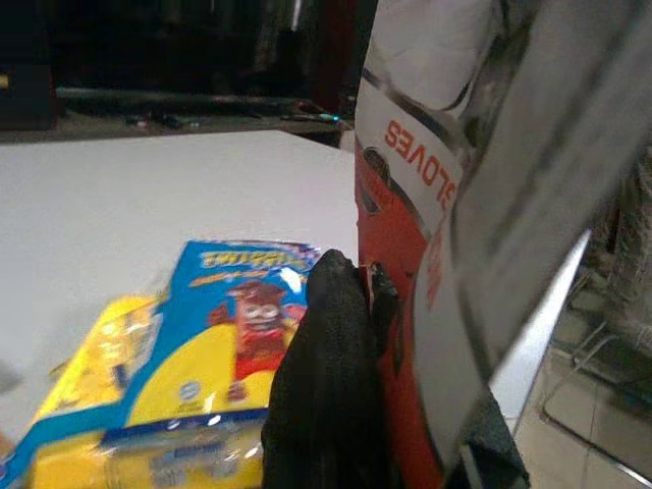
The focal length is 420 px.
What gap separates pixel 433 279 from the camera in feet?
0.202

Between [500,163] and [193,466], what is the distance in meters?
0.131

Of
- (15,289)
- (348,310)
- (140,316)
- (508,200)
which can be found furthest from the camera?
(15,289)

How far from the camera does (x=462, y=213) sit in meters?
0.057

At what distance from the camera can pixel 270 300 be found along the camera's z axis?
21.4cm

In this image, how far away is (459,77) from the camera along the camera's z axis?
0.227 feet

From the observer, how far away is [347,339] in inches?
2.60

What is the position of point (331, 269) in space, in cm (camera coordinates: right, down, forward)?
(0.1, 0.5, 8.3)

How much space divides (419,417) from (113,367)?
0.144 meters

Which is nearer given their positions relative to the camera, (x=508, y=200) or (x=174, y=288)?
(x=508, y=200)

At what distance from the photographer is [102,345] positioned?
0.179m

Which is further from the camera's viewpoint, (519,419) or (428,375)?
(519,419)

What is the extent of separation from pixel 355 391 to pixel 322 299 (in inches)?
0.67

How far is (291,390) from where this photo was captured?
63 mm

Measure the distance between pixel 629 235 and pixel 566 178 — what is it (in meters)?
1.132

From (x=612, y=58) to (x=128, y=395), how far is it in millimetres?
165

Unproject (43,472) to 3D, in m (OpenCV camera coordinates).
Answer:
(-0.086, 0.068, 0.126)

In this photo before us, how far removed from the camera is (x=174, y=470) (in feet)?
0.426

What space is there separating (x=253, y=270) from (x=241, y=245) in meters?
0.034

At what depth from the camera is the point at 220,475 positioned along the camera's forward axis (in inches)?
5.17

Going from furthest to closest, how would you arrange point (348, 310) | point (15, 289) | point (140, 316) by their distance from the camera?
1. point (15, 289)
2. point (140, 316)
3. point (348, 310)

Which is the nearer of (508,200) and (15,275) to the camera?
(508,200)

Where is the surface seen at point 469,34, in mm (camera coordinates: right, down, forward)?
(23, -34, 67)
